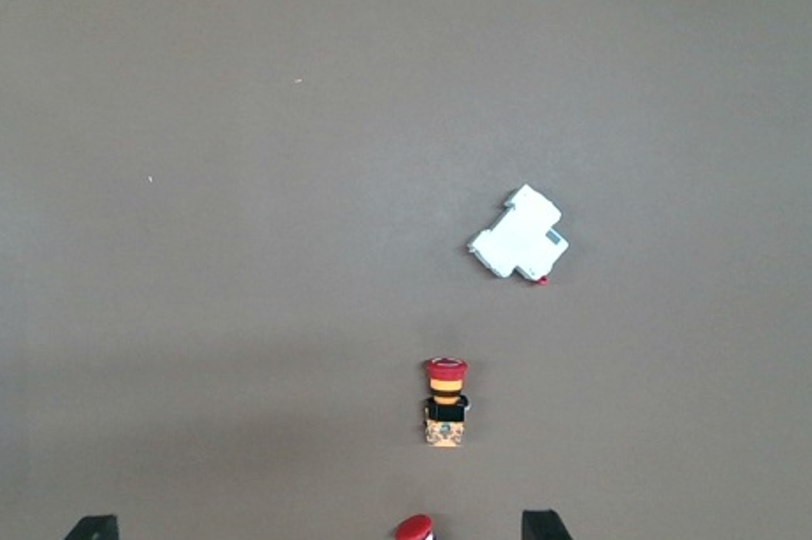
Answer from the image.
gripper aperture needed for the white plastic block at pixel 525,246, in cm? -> approx. 7.8 cm
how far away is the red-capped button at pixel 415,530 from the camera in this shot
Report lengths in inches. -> approx. 24.8 in
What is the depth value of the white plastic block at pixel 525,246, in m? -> approx. 0.611 m
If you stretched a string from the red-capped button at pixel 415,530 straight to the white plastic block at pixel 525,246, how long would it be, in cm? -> approx. 28.0 cm
